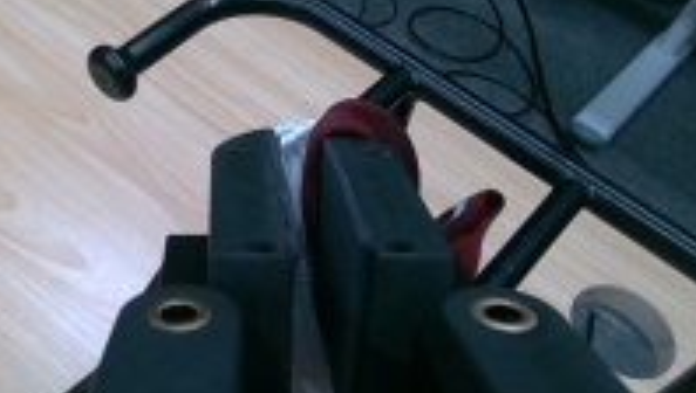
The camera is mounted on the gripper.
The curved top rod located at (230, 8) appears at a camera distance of 18.2 centimetres.
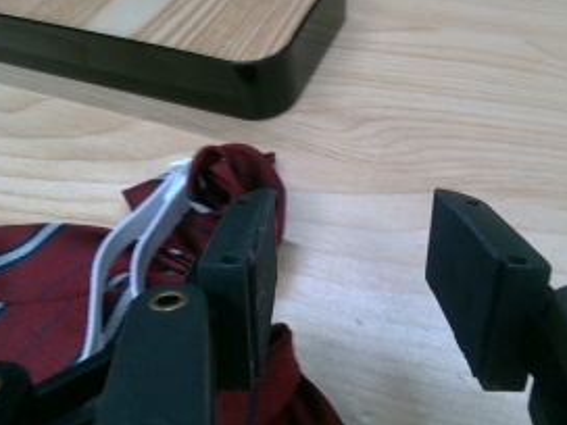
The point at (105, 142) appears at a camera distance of 19.9 centimetres.
